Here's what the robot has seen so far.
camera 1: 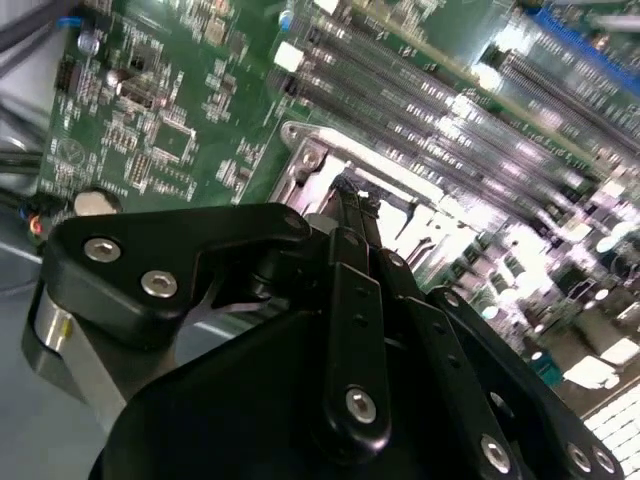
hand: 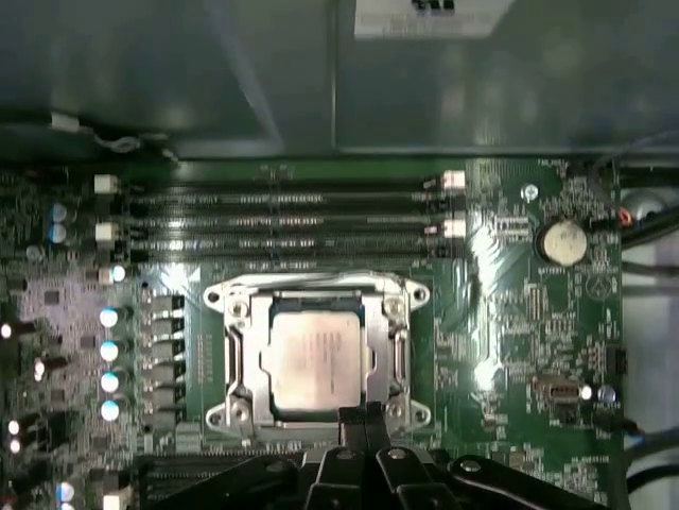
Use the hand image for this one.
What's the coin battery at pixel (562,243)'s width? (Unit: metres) 0.022
